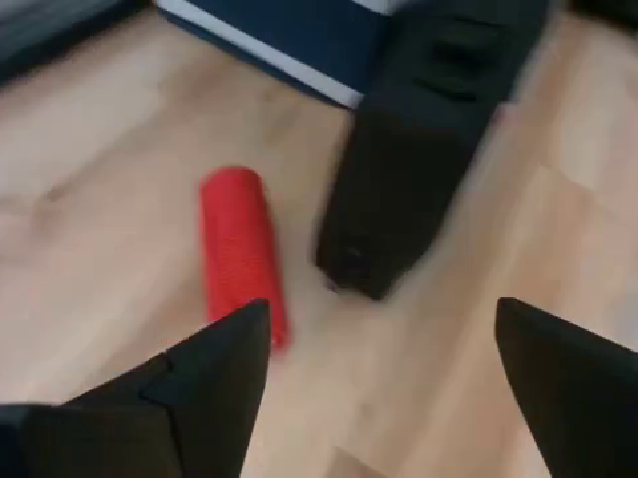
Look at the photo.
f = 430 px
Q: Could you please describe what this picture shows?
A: A blurry wrist-camera view shows dark gripper fingers at the lower edges, with a red cylindrical object, a long black object and a dark blue item with light stripes on a light wooden surface.
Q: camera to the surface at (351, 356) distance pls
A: Approximately 0.24 m
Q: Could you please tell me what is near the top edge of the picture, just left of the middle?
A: It is a dark blue, flat-looking item with light stripes along its edges.
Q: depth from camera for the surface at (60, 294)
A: Approximately 0.25 m
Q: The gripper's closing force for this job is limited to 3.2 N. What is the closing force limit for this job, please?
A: 3.2 N
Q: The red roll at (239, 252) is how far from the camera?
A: Approximately 0.23 m
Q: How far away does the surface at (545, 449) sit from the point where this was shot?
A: Approximately 0.08 m
